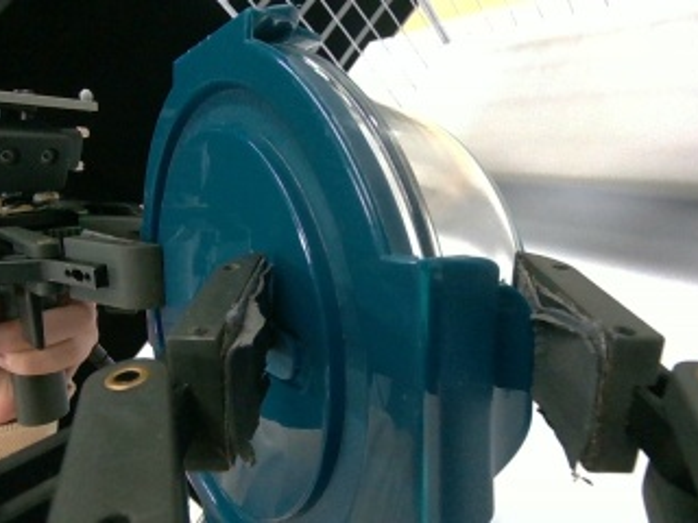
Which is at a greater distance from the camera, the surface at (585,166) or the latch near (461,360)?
The surface at (585,166)
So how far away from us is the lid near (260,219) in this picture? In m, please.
About 0.098 m
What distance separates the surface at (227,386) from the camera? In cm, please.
About 6.7 cm
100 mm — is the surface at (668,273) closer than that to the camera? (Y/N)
N
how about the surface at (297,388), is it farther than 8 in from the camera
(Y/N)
N
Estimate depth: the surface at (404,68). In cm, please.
About 48.7 cm
